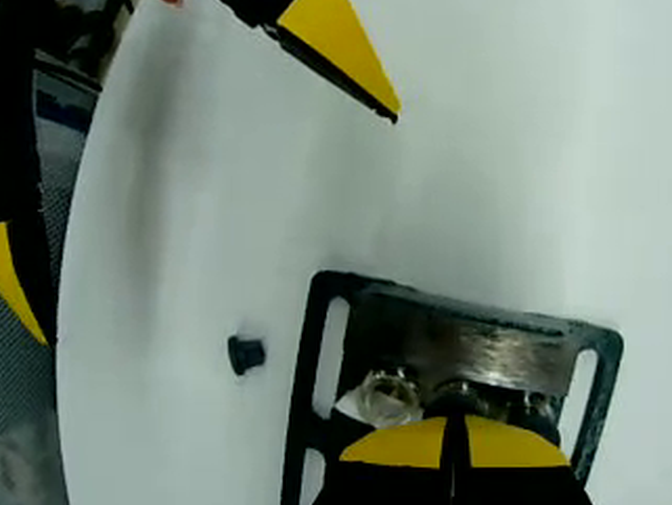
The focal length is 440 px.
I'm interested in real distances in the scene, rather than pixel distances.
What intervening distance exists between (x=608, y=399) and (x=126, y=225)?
256 millimetres

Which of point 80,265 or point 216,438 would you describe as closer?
point 216,438

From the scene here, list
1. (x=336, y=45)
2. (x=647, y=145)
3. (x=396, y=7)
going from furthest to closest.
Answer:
(x=396, y=7)
(x=647, y=145)
(x=336, y=45)

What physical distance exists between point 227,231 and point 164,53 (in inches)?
4.69

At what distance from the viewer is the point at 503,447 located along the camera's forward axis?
0.089 m

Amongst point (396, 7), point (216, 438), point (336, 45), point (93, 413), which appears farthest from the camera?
point (93, 413)

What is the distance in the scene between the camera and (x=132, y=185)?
0.234 m

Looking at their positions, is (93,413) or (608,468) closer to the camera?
(608,468)

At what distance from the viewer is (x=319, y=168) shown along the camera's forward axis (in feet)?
0.654

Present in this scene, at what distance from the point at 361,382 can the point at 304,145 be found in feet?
0.364

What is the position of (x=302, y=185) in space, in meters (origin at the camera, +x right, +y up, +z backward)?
(-0.016, 0.030, -0.202)

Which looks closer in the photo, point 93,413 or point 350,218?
point 350,218

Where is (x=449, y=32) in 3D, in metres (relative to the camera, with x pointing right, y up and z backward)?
(0.049, 0.102, -0.184)

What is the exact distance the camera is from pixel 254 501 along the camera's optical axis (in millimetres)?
207

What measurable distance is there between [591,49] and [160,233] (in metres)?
0.235

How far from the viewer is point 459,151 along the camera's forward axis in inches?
7.11

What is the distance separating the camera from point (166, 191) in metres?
0.226

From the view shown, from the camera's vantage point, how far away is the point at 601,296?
16.1 cm

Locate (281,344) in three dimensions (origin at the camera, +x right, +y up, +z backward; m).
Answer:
(-0.026, -0.042, -0.202)

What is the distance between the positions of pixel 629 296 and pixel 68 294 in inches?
12.31

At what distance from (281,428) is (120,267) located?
12.5cm

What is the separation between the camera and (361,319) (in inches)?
5.81

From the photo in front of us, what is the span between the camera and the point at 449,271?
0.181 meters
